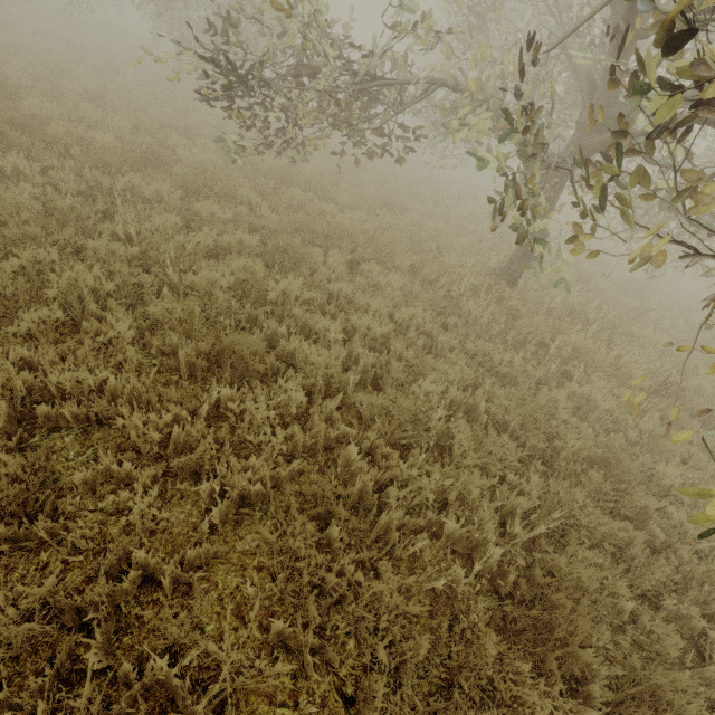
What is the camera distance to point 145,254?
15.6ft

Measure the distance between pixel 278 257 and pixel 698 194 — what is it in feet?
16.9

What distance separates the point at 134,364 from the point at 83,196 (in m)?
4.31

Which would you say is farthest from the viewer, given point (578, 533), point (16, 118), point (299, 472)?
point (16, 118)

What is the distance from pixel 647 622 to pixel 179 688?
361 cm

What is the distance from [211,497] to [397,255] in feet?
19.7

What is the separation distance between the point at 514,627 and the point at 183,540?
262cm

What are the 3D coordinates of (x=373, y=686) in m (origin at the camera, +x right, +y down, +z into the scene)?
(0.10, 2.00, 2.18)

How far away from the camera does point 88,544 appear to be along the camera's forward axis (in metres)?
2.50

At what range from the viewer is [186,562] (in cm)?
246

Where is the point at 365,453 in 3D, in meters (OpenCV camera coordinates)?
(0.09, 0.98, 3.67)

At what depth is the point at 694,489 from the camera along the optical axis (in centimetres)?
215

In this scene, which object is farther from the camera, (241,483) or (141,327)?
(141,327)

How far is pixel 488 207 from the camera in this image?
12352 mm

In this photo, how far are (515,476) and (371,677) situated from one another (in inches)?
106

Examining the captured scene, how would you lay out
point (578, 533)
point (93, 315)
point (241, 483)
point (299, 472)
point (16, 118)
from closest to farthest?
point (241, 483)
point (299, 472)
point (578, 533)
point (93, 315)
point (16, 118)

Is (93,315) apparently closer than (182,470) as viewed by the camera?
No

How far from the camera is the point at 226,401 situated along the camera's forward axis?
355cm

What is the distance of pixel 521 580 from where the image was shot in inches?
114

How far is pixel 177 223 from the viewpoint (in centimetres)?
615

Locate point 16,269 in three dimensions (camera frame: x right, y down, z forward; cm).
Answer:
(-359, -92, 376)

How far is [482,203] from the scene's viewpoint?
14055 millimetres
